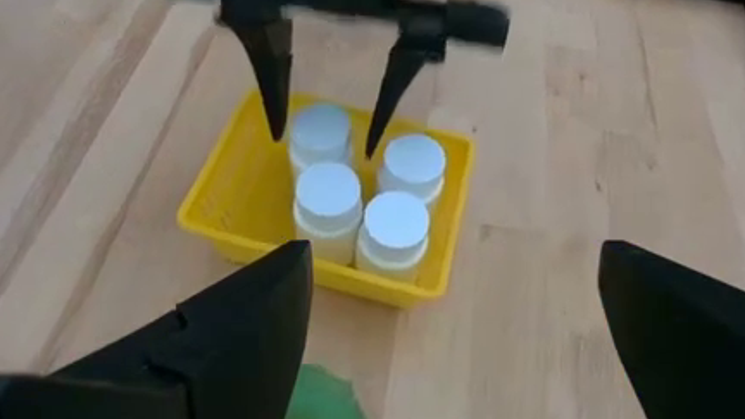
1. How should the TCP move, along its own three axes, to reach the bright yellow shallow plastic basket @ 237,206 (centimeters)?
left 11.8 cm; down 9.7 cm; forward 23.9 cm
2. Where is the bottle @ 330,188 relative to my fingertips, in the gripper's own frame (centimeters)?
left 4.9 cm; down 6.4 cm; forward 18.9 cm
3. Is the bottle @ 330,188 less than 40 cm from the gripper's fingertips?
yes
